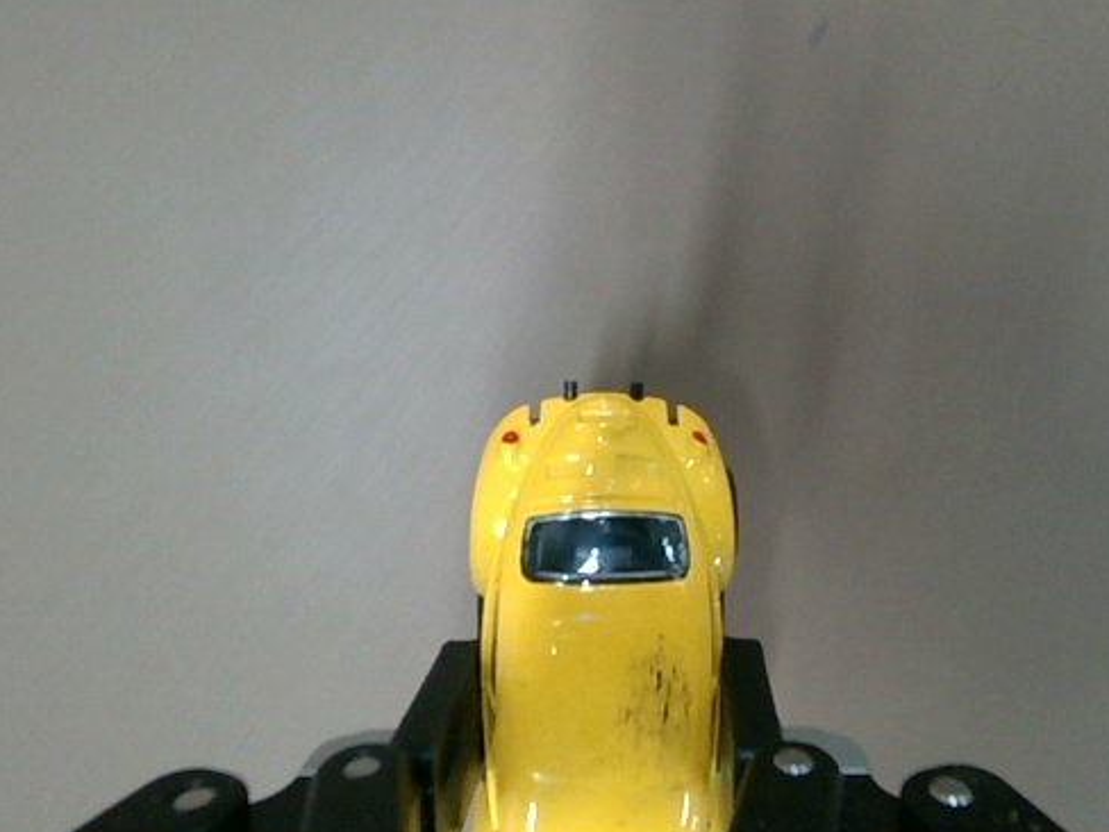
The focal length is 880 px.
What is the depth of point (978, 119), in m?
0.222
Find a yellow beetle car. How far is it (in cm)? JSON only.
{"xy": [605, 533], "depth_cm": 13.9}
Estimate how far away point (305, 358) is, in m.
0.219
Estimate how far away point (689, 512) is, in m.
0.144
